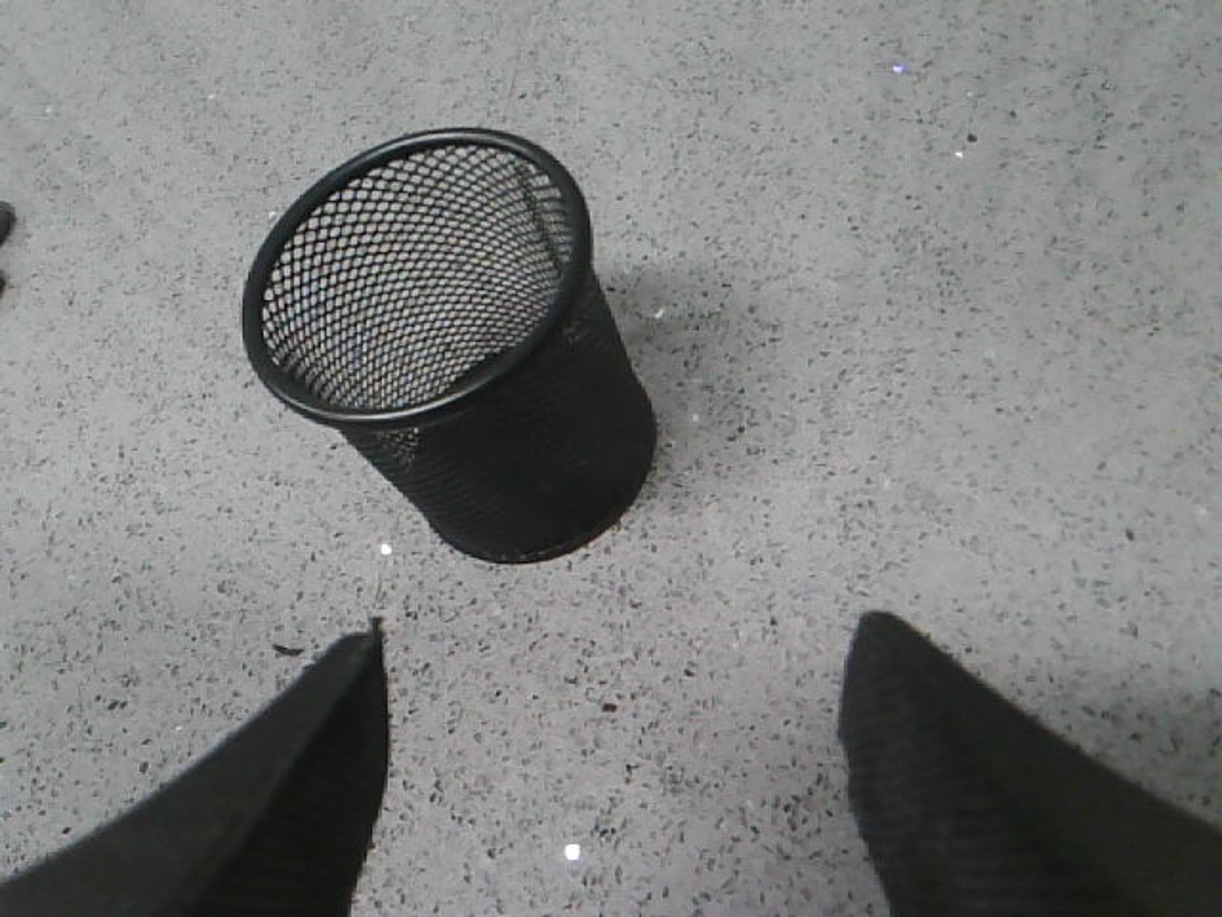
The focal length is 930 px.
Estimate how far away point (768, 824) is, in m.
0.23
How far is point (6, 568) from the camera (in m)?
0.33
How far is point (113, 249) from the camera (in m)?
0.40
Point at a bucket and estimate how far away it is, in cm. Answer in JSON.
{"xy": [459, 354], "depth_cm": 31.2}
